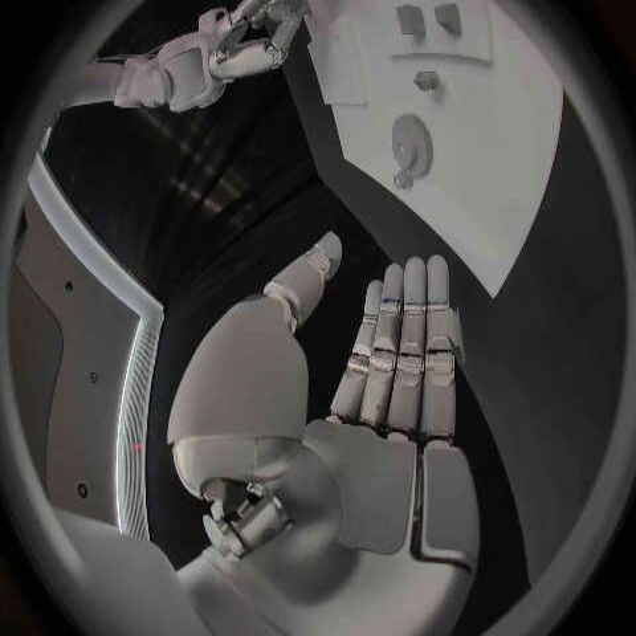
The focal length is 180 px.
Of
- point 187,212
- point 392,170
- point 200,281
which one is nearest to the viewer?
point 392,170

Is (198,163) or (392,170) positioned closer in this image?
(392,170)

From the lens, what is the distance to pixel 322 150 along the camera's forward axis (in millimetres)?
551

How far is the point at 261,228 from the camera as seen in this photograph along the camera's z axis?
1.508m

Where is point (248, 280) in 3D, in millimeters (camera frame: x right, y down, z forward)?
(-530, -213, 1255)

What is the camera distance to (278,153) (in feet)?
3.997

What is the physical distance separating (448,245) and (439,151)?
0.099 m

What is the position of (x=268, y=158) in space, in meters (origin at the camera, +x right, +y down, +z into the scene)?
(-0.424, -1.017, 1.213)

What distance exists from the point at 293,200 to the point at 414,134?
1.632m

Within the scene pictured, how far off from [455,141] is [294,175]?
162.2 centimetres

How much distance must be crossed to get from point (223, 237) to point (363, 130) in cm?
170.7

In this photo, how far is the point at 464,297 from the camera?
0.663 feet

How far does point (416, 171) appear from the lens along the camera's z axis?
16.8 centimetres

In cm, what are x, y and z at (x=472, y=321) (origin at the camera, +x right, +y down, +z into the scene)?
(21.0, 0.5, 20.1)

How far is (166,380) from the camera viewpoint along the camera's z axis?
1.103m

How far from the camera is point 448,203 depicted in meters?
0.159

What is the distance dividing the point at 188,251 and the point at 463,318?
79.40 inches

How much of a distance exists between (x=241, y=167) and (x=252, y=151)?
13.5 centimetres

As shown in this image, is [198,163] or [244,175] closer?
[198,163]

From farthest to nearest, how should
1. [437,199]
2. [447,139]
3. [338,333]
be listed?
[338,333] > [437,199] > [447,139]

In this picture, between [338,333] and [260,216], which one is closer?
[338,333]

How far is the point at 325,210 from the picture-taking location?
1316 mm

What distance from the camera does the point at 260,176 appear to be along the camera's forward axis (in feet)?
4.286
